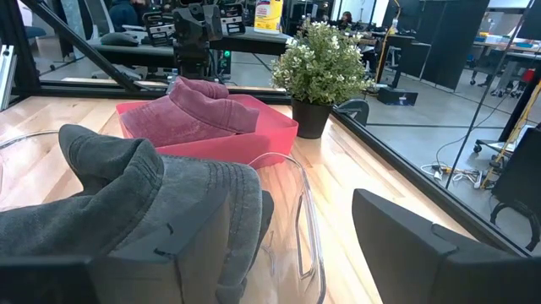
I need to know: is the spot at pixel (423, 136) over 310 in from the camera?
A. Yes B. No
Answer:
B
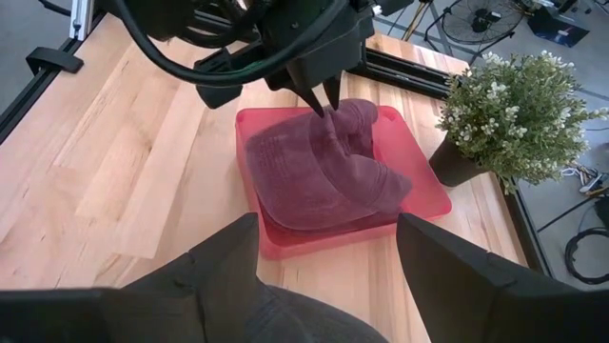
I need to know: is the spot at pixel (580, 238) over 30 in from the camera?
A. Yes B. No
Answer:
A
